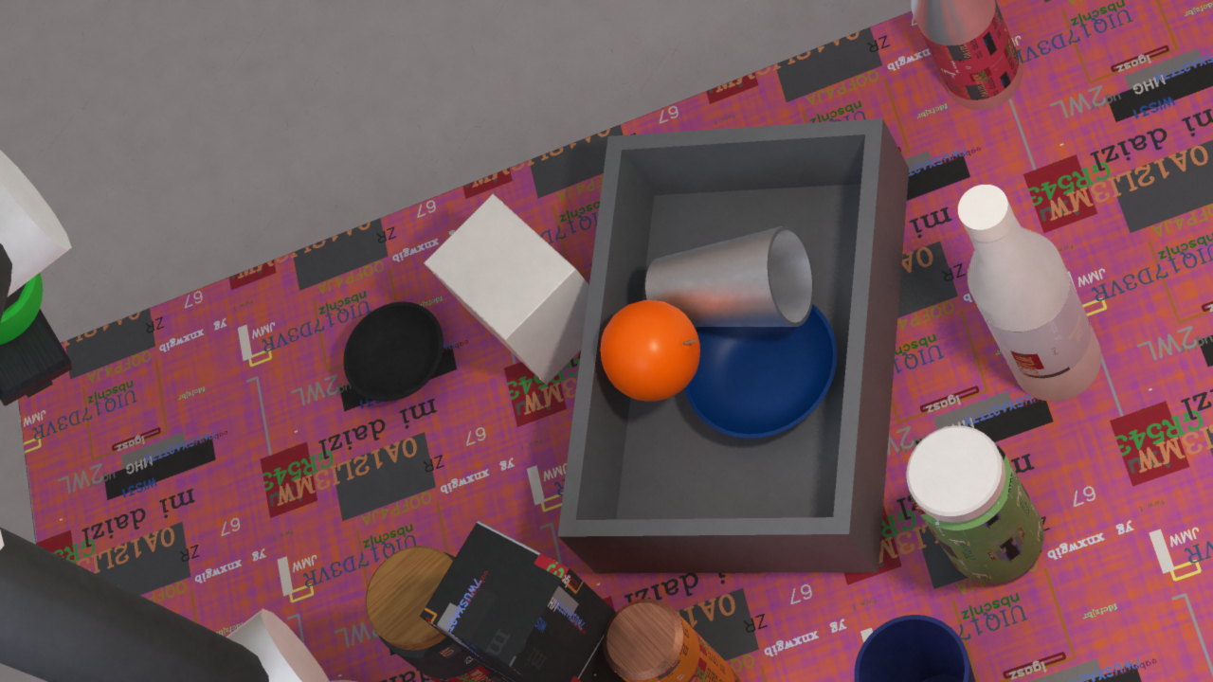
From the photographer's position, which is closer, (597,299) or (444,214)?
(597,299)

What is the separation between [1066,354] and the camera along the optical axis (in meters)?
1.71

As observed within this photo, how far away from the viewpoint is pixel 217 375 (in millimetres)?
2003

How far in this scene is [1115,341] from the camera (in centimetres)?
176.7

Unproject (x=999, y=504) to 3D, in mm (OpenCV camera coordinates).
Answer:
(241, 100, 1630)

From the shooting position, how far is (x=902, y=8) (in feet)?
9.83

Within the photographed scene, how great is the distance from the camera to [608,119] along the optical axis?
10.073ft

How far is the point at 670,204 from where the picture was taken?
1.93m

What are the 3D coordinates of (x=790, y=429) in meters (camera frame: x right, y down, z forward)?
(0.126, 0.061, 1.819)

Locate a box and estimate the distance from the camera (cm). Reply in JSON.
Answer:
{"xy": [515, 287], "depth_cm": 184.7}

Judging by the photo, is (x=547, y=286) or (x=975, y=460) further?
(x=547, y=286)

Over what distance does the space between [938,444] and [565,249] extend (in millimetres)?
406

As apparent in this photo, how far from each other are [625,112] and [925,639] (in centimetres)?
148.0

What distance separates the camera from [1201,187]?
1.79m

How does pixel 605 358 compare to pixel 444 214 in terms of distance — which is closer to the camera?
pixel 605 358

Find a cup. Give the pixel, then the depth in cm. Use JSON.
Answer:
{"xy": [738, 281], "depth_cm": 177.9}

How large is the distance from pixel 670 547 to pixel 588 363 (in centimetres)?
14.3

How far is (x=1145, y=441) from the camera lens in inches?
68.17

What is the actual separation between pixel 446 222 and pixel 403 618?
37.8 centimetres
